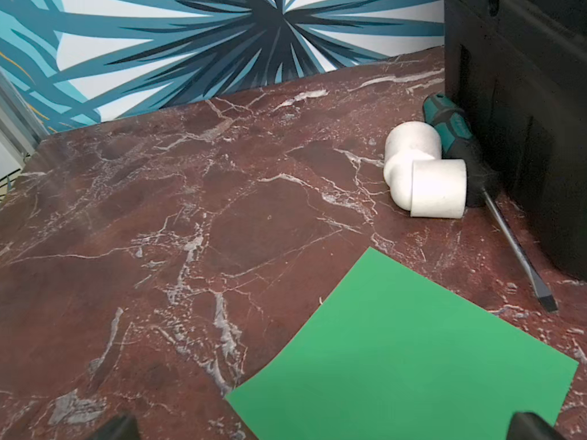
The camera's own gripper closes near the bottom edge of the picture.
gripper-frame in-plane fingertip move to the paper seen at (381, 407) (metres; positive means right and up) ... [0.03, -0.07]
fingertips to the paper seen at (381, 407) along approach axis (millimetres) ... 59
